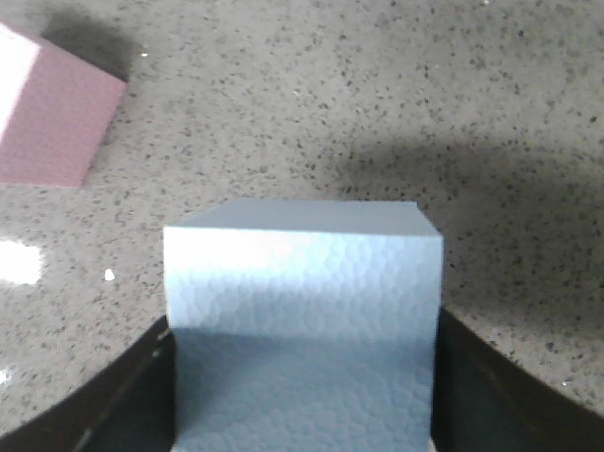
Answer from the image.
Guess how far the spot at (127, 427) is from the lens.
~7.9 cm
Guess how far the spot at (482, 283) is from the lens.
~20.8 cm
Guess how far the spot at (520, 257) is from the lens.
~20.5 cm
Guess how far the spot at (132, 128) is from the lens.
~24.4 cm
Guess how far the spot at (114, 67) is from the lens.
~24.5 cm
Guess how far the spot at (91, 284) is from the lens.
~25.1 cm
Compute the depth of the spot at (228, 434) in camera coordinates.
~11.0 cm
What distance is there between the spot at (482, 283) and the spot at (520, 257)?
~1.9 cm
